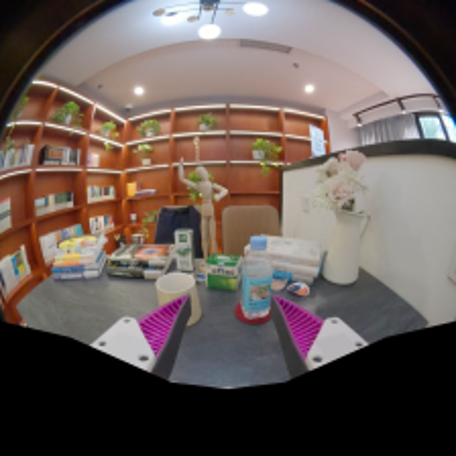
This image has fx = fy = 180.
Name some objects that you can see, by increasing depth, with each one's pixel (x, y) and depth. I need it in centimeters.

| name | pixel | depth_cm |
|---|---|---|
| red coaster | [239, 314] | 35.1 |
| beige cup | [167, 288] | 35.2 |
| white flower vase | [340, 265] | 41.6 |
| book stack | [292, 259] | 47.7 |
| wooden mannequin figure | [208, 190] | 51.0 |
| book stack | [141, 261] | 52.6 |
| beige chair | [239, 222] | 116.0 |
| green potted plant | [149, 127] | 210.7 |
| green potted plant | [206, 121] | 215.7 |
| green potted plant | [145, 151] | 227.6 |
| green potted plant | [265, 151] | 229.1 |
| wooden bookshelf | [127, 172] | 234.8 |

